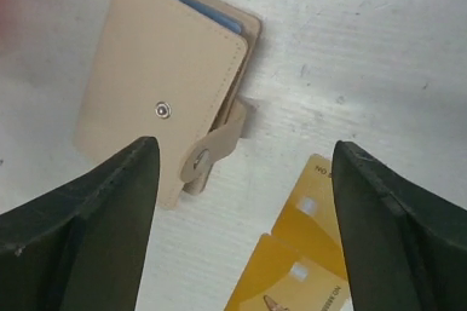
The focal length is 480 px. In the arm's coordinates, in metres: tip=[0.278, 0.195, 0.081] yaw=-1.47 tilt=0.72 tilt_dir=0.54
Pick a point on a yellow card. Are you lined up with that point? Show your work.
Yellow card: pixel (287, 299)
Where the gripper would land if lowered straight down: (309, 90)
Gap right in the image ≈ -0.009 m
Gap up in the image ≈ -0.118 m
Image right, in the arm's axes = (cos(yaw), sin(yaw)) = (cos(-1.47), sin(-1.47)) = (0.101, -0.995)
Image up, in the arm's axes = (-sin(yaw), cos(yaw)) = (0.995, 0.101)
Move = gap right * image right + gap up * image up = -0.009 * (0.101, -0.995) + (-0.118) * (0.995, 0.101) = (-0.118, -0.003) m
Target = tip + move = (0.278, 0.195) + (-0.118, -0.003) = (0.160, 0.192) m
Length of the move = sqrt((-0.118)^2 + (-0.003)^2) = 0.118 m
Lined up (within 0.02 m)? 0.118 >= 0.02, so no
